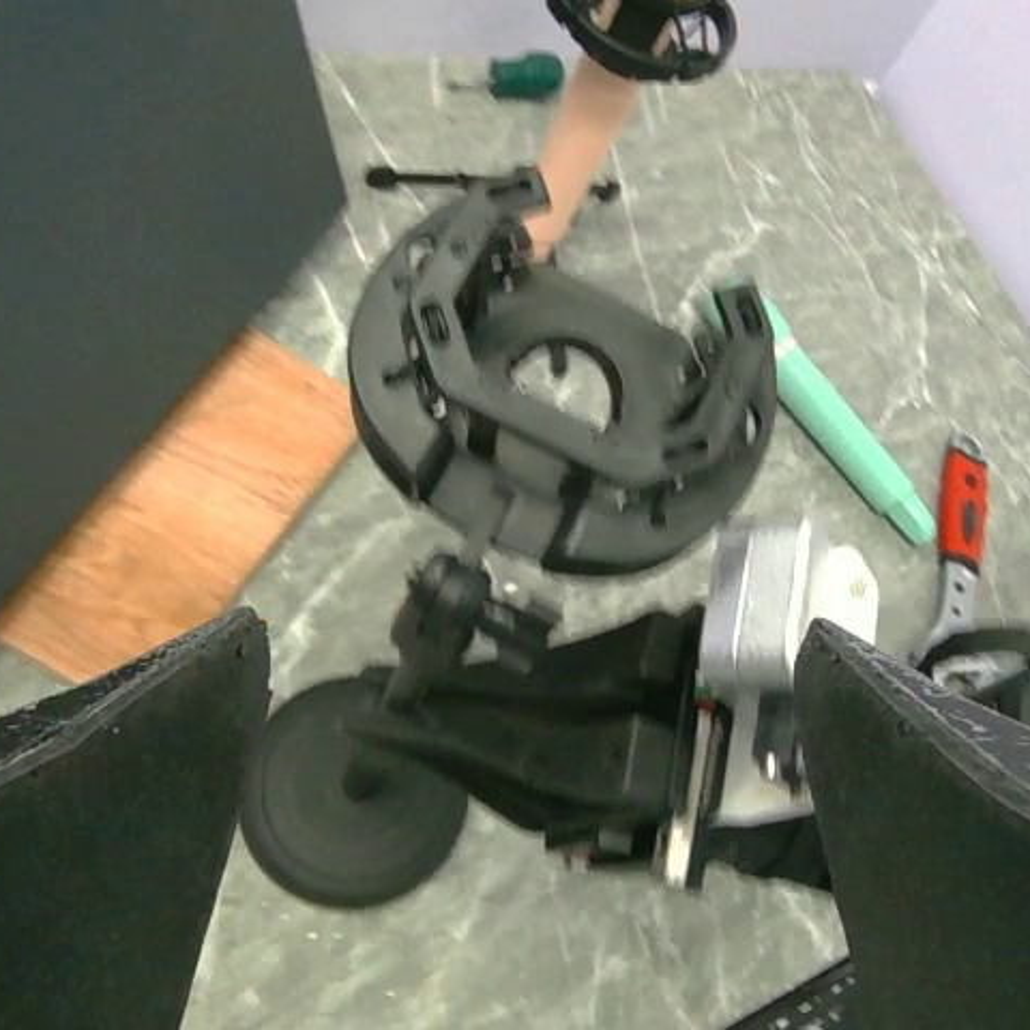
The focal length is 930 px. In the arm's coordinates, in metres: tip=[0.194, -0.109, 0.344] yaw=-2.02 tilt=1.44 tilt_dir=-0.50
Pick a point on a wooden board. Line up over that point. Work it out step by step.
Wooden board: pixel (151, 567)
Going straight down, the gripper lands at: (291, 913)
Error right in the image ≈ -0.094 m
Error up in the image ≈ 0.153 m
Image right, in the arm's axes = (cos(yaw), sin(yaw)) = (cos(-2.02), sin(-2.02)) = (-0.434, -0.901)
Image up, in the arm's axes = (-sin(yaw), cos(yaw)) = (0.901, -0.434)
Move = error right × image right + error up × image up = -0.094 × (-0.434, -0.901) + 0.153 × (0.901, -0.434) = (0.179, 0.018) m
New position = tip + move = (0.194, -0.109) + (0.179, 0.018) = (0.373, -0.091) m
Length of the move = √(0.179² + 0.018²) = 0.180 m
Already lined up (within 0.02 m)? 0.180 ≥ 0.02, so no
